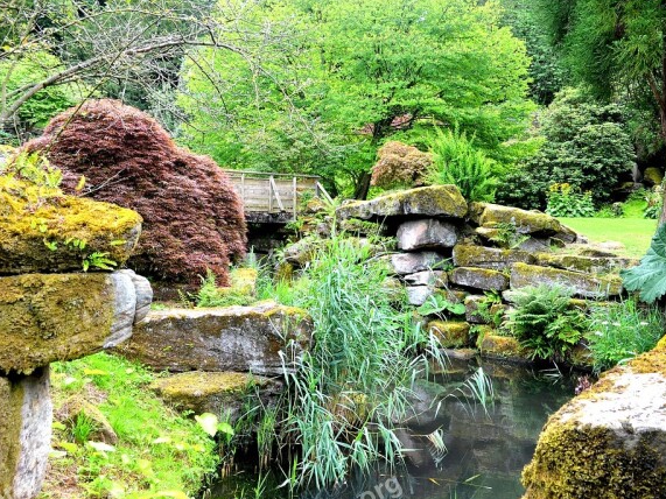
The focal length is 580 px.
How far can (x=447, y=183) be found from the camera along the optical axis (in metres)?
9.19

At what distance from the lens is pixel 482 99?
14.5 meters

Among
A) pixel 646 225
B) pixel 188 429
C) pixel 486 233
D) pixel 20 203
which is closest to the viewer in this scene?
pixel 20 203

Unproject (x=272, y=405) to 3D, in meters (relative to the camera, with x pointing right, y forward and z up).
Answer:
(-0.47, 4.56, -1.22)

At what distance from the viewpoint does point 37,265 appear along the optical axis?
2395 millimetres

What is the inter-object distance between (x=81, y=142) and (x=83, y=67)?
1439 millimetres

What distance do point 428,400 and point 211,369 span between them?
8.18 ft

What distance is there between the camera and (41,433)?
255 cm

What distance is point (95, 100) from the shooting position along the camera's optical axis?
5624 millimetres

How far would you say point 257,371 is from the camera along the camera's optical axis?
15.3 feet

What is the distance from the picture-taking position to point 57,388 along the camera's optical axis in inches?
145

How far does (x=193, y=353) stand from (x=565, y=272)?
17.7 ft

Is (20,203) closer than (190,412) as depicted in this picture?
Yes

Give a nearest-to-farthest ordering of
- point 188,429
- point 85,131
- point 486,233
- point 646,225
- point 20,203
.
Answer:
point 20,203 < point 188,429 < point 85,131 < point 486,233 < point 646,225

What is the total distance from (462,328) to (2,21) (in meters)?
6.40

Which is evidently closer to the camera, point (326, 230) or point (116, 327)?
point (116, 327)

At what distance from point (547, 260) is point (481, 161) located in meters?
2.07

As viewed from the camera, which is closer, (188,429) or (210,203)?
(188,429)

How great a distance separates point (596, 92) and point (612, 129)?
37.1 feet

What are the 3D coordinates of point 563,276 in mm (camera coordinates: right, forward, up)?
(3209, 7877, -381)

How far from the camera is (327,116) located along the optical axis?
569 inches

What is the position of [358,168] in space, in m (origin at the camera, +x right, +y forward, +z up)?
(0.69, 15.21, 2.11)

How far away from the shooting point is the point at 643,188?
1672cm
